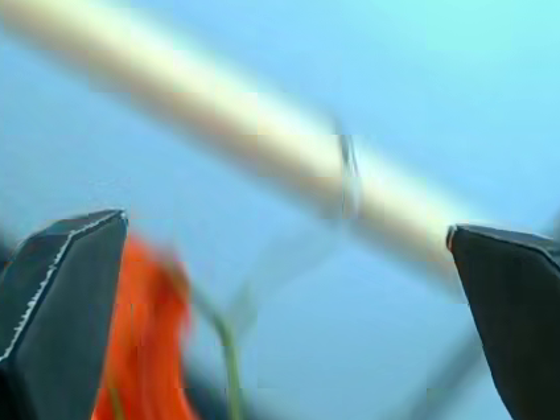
camera-to-pixel (539, 418) minus camera-to-pixel (8, 419) (centimetres)?
2.1 centimeters.
How far from pixel (8, 419) is pixel (507, 263)?
A) 7.7 centimeters B) 14.3 centimeters C) 4.1 centimeters
A) 7.7 centimeters
Which is closer: pixel (35, 271), pixel (505, 304)?
A) pixel (505, 304) B) pixel (35, 271)
B) pixel (35, 271)
Q: distance between pixel (509, 295) and pixel (539, 418) (centimetres)?
1.9 centimeters.
Give me the depth of pixel (509, 295).
A) 8.8 centimeters B) 19.1 centimeters C) 4.1 centimeters
A) 8.8 centimeters
